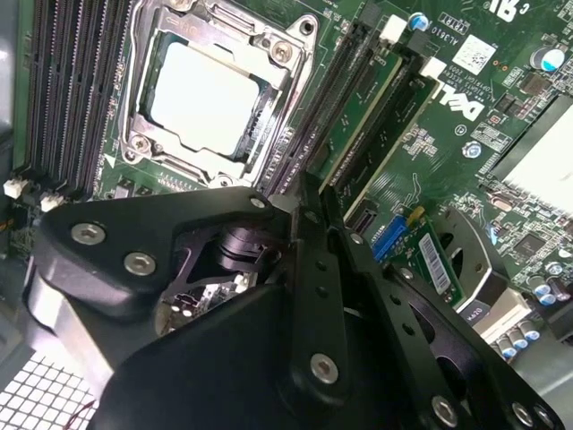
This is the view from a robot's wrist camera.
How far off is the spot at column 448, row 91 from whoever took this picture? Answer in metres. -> 0.154 metres
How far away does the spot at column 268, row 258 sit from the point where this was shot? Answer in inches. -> 4.5 inches
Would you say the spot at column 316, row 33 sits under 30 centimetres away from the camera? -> Yes
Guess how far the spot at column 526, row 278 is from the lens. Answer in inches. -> 7.8 inches
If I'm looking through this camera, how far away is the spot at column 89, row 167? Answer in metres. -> 0.190 metres
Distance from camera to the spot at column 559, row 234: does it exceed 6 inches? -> Yes
